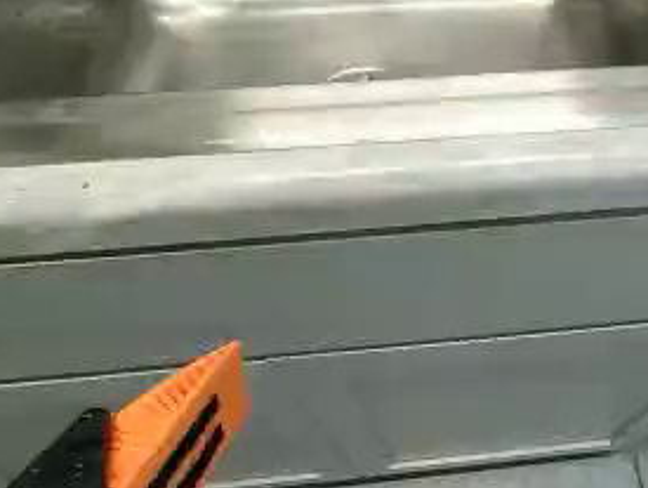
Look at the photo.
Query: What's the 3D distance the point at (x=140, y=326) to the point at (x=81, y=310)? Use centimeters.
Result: 4 cm.
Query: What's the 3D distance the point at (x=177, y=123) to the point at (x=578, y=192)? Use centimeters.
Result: 19 cm.
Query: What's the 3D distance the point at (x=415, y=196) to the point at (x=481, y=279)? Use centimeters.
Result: 10 cm.
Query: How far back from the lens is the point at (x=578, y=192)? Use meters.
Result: 0.25 m.
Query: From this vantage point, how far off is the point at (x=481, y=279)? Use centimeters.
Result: 33 cm.
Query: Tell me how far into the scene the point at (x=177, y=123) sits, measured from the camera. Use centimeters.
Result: 29 cm.
